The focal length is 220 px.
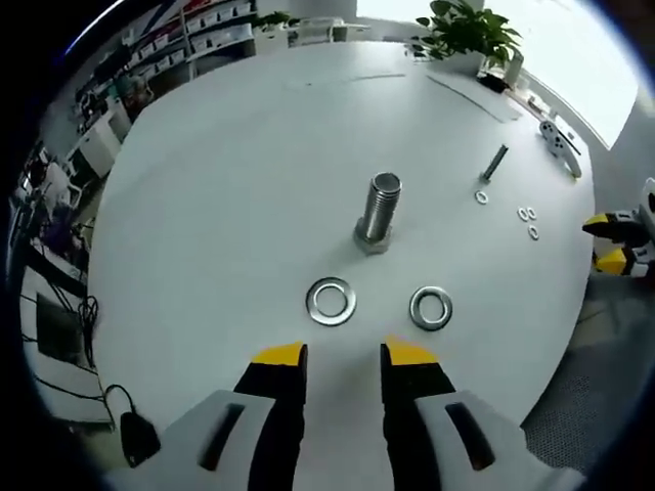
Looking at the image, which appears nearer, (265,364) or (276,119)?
(265,364)

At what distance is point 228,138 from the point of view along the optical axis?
0.25 m

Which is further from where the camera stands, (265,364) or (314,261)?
(314,261)

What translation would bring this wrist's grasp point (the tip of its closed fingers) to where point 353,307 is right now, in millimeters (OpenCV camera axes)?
(12, -8, 30)

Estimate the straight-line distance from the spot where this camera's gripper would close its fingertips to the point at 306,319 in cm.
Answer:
3.4

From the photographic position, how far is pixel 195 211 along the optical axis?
0.636 feet

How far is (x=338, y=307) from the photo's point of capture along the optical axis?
155 mm

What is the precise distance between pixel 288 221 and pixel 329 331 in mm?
101

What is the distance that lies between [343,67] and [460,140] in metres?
0.38

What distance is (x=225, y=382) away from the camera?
0.12 m

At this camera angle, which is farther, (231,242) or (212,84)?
(212,84)

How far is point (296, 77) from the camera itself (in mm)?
370

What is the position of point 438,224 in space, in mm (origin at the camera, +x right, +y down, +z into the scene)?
(93, -23, 190)

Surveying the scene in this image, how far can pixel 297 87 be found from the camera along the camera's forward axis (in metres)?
0.34

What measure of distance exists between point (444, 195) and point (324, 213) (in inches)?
5.03

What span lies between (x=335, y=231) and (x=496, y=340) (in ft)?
0.57

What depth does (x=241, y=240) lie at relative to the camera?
17.8cm

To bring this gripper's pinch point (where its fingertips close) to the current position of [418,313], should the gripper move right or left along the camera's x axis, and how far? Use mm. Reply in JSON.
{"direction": "right", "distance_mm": 62}

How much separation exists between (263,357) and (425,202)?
0.19 meters

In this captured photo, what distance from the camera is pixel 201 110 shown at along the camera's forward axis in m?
0.32

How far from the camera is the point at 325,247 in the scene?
177 millimetres

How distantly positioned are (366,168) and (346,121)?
4.13 inches

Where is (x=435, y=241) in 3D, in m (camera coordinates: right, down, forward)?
(0.085, -0.006, 0.181)

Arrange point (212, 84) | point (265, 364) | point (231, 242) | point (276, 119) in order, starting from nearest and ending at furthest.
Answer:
point (265, 364) < point (231, 242) < point (276, 119) < point (212, 84)

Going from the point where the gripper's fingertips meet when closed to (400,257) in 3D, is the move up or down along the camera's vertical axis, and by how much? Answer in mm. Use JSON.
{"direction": "up", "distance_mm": 43}

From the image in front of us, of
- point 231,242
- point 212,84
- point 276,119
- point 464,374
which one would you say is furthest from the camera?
point 212,84

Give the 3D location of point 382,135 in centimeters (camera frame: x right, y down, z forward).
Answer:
(5.5, -14.8, 25.2)
